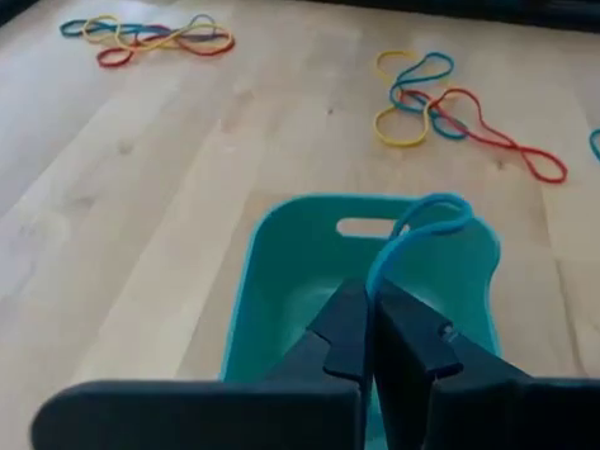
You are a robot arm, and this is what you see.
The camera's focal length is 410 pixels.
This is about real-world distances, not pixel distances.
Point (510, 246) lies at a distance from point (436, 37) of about 25.5 centimetres.
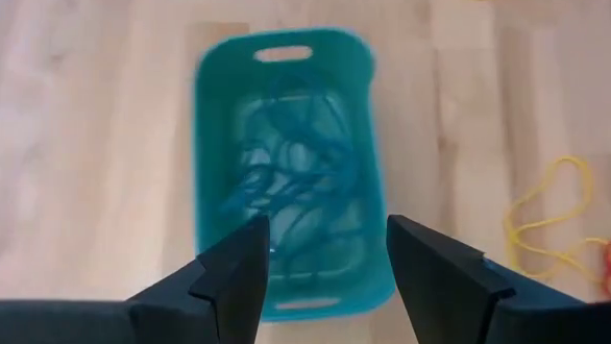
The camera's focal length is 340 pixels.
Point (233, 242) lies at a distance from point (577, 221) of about 24.9 centimetres.
